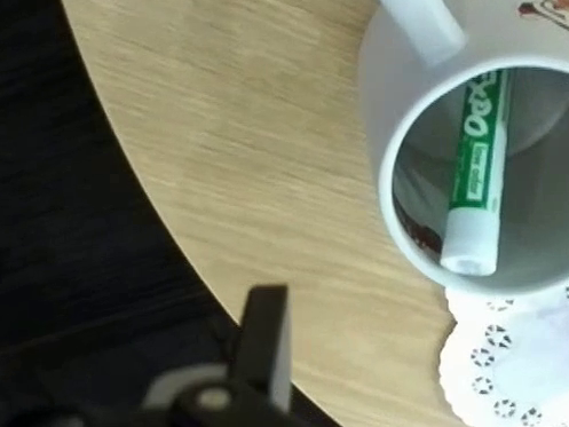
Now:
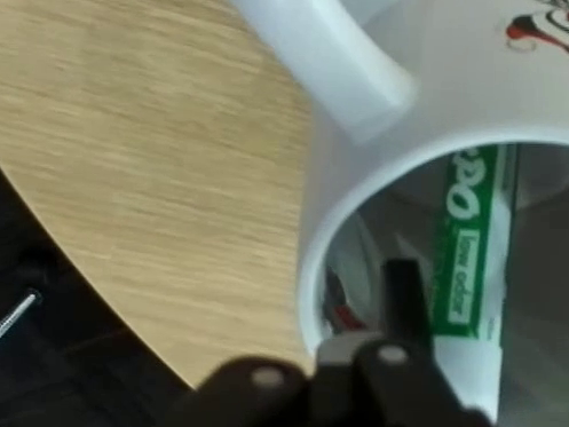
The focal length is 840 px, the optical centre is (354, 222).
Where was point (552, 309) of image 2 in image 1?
[522, 216]
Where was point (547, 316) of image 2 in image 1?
[519, 220]
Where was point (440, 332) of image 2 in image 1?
[461, 205]
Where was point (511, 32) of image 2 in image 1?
[521, 10]
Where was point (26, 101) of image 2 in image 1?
[135, 53]
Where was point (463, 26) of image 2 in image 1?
[490, 6]
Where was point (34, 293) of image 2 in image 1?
out of view
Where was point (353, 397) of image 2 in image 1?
on the gripper
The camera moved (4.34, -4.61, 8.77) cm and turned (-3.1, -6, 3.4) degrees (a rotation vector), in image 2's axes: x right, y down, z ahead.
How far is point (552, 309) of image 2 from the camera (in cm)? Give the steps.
In image 1: (522, 216)
Lens distortion: small
With the camera's turn undone = (522, 216) rotated by (3.1, 6, -3.4) degrees = (614, 157)
Shift in y = 157 − 309 = -152 px
Pixels from centre = 157 − 222 = -65 px
Depth = (focal length × move down − pixels from centre × move ahead) ÷ shift = (840 × (-4.61) − (-65) × 8.77) ÷ (-152) = (-3872.4 − (-570.05)) ÷ (-152) = -3302.35 ÷ (-152) = 21.7 cm
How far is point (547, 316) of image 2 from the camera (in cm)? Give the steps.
In image 1: (519, 220)
Lens distortion: small
With the camera's turn undone = (519, 220) rotated by (3.1, 6, -3.4) degrees = (611, 161)
Shift in y = 161 − 316 = -155 px
Pixels from centre = 161 − 222 = -61 px
Depth = (focal length × move down − pixels from centre × move ahead) ÷ shift = (840 × (-4.61) − (-61) × 8.77) ÷ (-155) = (-3872.4 − (-534.97)) ÷ (-155) = -3337.43 ÷ (-155) = 21.5 cm
